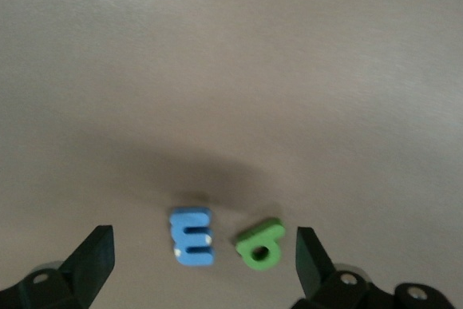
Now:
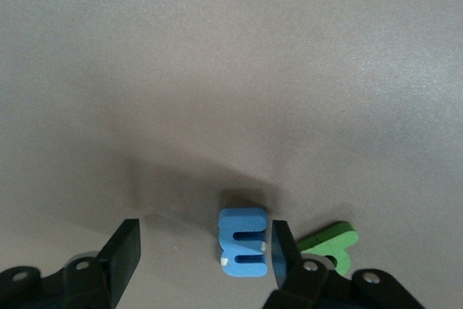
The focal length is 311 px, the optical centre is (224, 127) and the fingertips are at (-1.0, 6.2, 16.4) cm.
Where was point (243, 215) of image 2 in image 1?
[191, 212]
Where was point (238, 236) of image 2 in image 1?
[187, 231]
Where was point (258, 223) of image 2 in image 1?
[203, 220]
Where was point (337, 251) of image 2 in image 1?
[268, 242]
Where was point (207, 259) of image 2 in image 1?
[162, 249]
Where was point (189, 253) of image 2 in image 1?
[148, 245]
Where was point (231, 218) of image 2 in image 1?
[181, 215]
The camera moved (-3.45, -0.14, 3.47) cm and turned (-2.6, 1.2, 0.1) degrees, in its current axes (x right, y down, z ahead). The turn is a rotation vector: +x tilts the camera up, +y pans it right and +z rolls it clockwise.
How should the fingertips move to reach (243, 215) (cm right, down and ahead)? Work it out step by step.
In image 1: (191, 212)
Lens distortion: small
Without the rotation = (191, 212) rotated by (2.6, -1.2, -0.1) degrees = (185, 197)
Parallax in x = 185 − 243 = -58 px
Pixels from centre = 185 − 224 = -39 px
Depth = (focal length × move right − pixels from centre × move ahead) ÷ parallax = (311 × (-3.45) − (-39) × 3.47) ÷ (-58) = (-1072.95 − (-135.33)) ÷ (-58) = -937.62 ÷ (-58) = 16.2 cm
Right of the camera = (x − centre x) × depth ÷ focal length = (243 − 224) × 16.2 ÷ 311 = 1.0 cm
Down from the camera = (y − centre y) × depth ÷ focal length = (215 − 127) × 16.2 ÷ 311 = 4.6 cm
Offset = (right, down, depth) − fingertips = (1.0, 4.6, 16.2) − (-1.0, 6.2, 16.4) = (2.0, -1.6, -0.2) cm
Between the fingers? maybe
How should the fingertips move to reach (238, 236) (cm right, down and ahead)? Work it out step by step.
In image 1: (187, 231)
Lens distortion: small
Without the rotation = (187, 231) rotated by (2.6, -1.2, -0.1) degrees = (181, 216)
Parallax in x = 181 − 238 = -57 px
Pixels from centre = 181 − 224 = -43 px
Depth = (focal length × move right − pixels from centre × move ahead) ÷ parallax = (311 × (-3.45) − (-43) × 3.47) ÷ (-57) = (-1072.95 − (-149.21)) ÷ (-57) = -923.74 ÷ (-57) = 16.2 cm
Right of the camera = (x − centre x) × depth ÷ focal length = (238 − 224) × 16.2 ÷ 311 = 0.7 cm
Down from the camera = (y − centre y) × depth ÷ focal length = (236 − 127) × 16.2 ÷ 311 = 5.7 cm
Offset = (right, down, depth) − fingertips = (0.7, 5.7, 16.2) − (-1.0, 6.2, 16.4) = (1.7, -0.5, -0.2) cm
Between the fingers? yes
